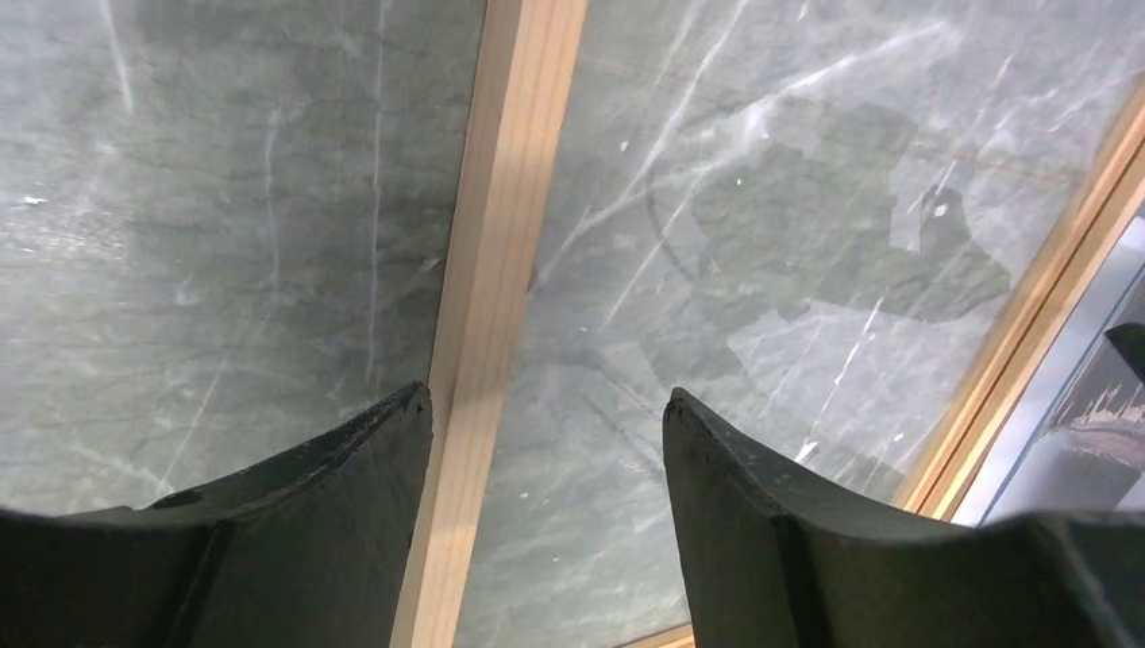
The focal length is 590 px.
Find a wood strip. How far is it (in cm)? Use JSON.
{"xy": [531, 39], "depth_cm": 12.6}
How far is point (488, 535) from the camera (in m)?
0.21
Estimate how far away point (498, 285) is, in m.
0.15
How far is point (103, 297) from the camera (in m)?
0.12
